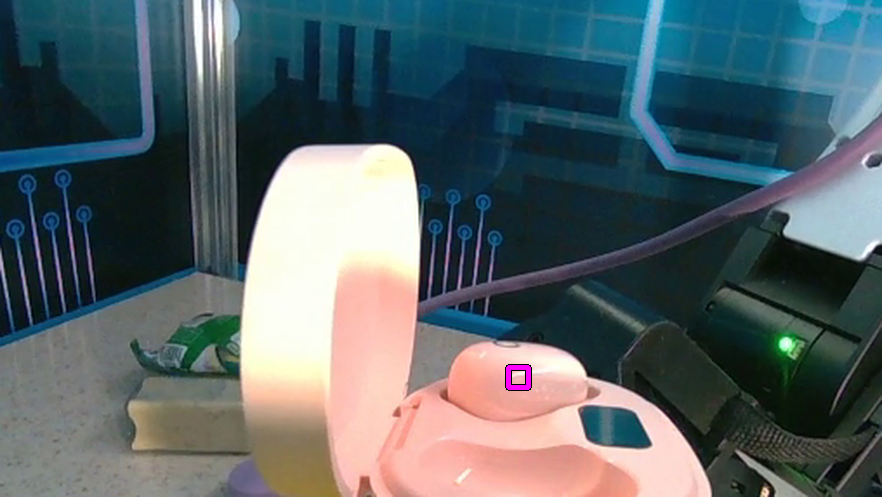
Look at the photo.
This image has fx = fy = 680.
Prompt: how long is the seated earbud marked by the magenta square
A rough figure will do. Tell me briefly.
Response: It's 2 cm long.

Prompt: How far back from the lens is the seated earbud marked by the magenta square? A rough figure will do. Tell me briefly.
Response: Close to 9 cm.

